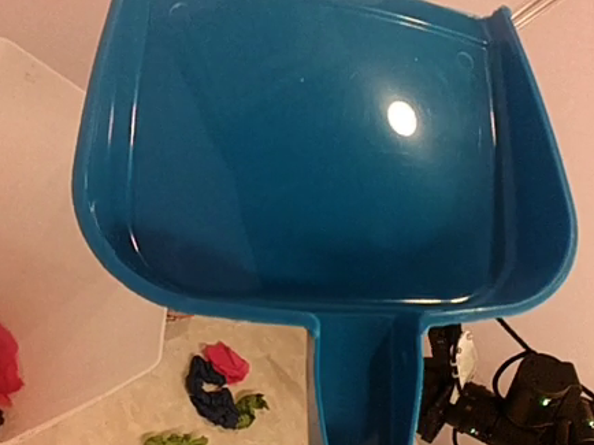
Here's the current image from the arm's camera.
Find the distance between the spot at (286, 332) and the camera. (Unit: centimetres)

The camera is separated from the spot at (286, 332) by 76.2cm.

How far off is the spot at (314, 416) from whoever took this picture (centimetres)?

From the lens, the spot at (314, 416) is about 8.3cm away.

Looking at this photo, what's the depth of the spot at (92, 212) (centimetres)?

From the lens, the spot at (92, 212) is about 8.4cm away.

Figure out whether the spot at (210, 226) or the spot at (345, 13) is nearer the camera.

Between the spot at (210, 226) and the spot at (345, 13), the nearer to the camera turns out to be the spot at (210, 226).

